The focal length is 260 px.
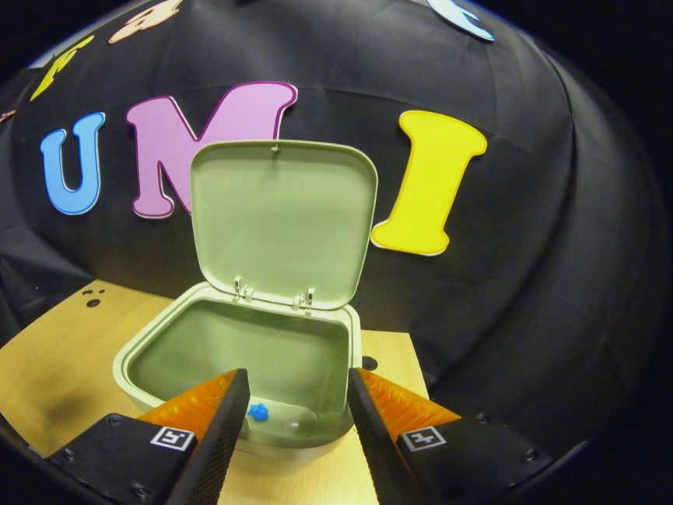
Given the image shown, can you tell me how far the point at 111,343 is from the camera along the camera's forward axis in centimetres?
38.8

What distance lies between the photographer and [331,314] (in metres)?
0.28

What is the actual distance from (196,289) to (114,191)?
39.6 cm

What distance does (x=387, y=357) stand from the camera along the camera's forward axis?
0.56 meters

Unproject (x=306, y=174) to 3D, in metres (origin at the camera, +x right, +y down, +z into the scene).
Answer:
(-0.025, -0.080, 0.215)

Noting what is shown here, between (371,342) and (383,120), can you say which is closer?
(383,120)

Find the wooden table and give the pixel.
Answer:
(57, 369)

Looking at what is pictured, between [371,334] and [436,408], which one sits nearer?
[436,408]

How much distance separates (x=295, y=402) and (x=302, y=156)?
44.5 centimetres

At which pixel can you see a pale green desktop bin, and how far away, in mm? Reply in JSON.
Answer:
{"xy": [143, 354], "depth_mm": 157}

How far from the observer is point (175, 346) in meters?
0.22

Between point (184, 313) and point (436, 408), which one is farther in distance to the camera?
point (184, 313)

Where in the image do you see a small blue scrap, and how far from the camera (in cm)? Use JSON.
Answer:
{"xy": [258, 411], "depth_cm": 33.9}

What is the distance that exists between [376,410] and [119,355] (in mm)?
203

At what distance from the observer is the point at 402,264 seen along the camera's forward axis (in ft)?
1.56

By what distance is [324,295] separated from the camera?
278mm

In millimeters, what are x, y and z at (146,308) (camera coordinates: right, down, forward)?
(-545, 178, 554)

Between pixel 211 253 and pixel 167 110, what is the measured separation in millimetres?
336

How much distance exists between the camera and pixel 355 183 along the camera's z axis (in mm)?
214

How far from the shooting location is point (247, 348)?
33.4cm
